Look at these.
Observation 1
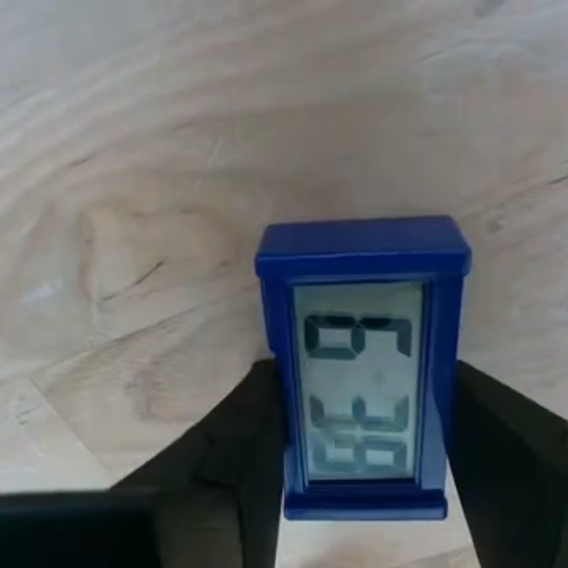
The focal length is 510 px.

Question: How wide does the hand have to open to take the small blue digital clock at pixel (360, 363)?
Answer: 32 millimeters

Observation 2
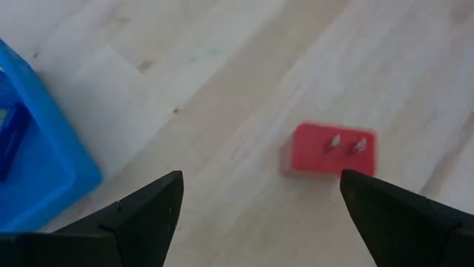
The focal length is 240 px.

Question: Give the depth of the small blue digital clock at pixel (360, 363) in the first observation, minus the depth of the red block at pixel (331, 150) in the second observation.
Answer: -35 millimeters

